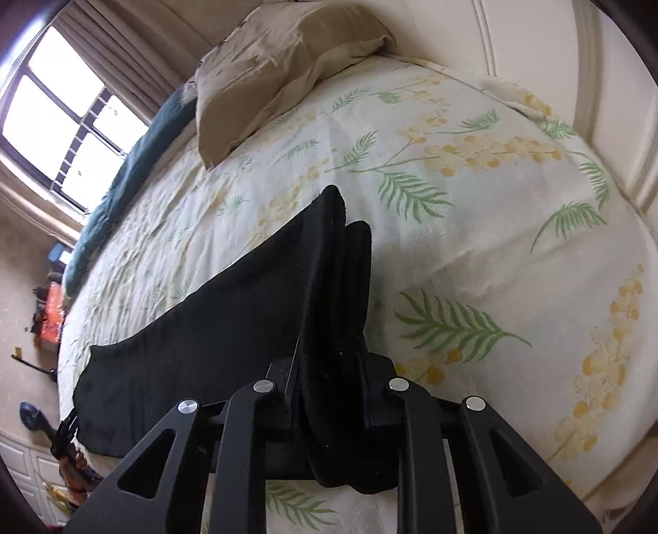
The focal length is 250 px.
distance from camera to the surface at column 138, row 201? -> 58.3 cm
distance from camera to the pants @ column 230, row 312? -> 15.9 cm
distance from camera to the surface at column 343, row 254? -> 13.4 cm
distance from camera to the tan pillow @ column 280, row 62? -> 25.4 cm
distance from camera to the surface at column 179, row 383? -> 17.2 cm
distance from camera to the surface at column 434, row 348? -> 10.8 cm
